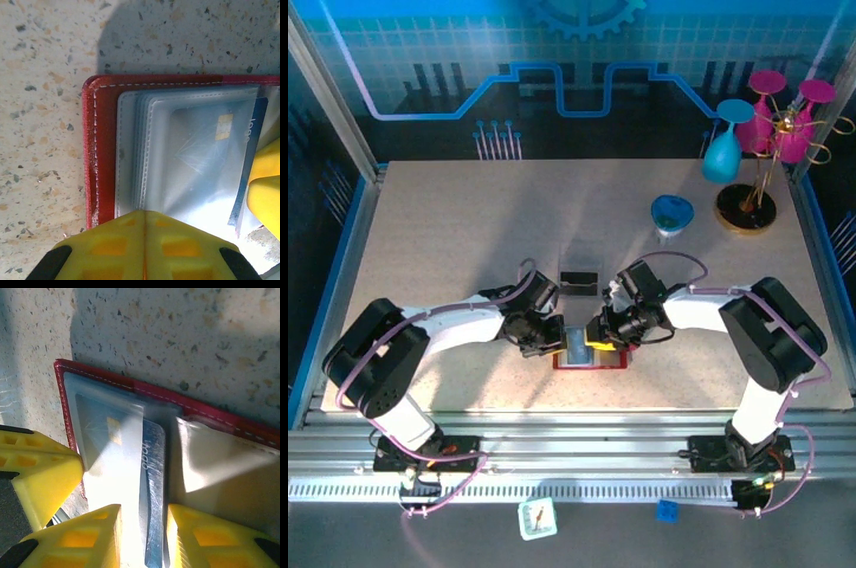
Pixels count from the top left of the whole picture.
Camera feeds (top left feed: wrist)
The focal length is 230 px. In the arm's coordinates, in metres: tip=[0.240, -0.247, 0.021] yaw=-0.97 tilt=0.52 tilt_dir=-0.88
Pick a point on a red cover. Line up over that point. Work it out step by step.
Red cover: pixel (104, 145)
Where the gripper would land: (131, 205)
Gap right in the image: about -0.013 m
Gap up in the image: about 0.036 m
Image right, in the arm's axes = (cos(yaw), sin(yaw)) = (cos(-0.97), sin(-0.97)) = (0.565, -0.825)
Image up, in the arm's axes = (-sin(yaw), cos(yaw)) = (0.825, 0.565)
Move = gap right * image right + gap up * image up = -0.013 * (0.565, -0.825) + 0.036 * (0.825, 0.565) = (0.022, 0.031) m
Target = tip + move = (0.240, -0.247) + (0.022, 0.031) = (0.262, -0.216) m
Length of the move = sqrt(0.022^2 + 0.031^2) = 0.038 m
Lined up already (within 0.02 m)? 0.038 >= 0.02, so no
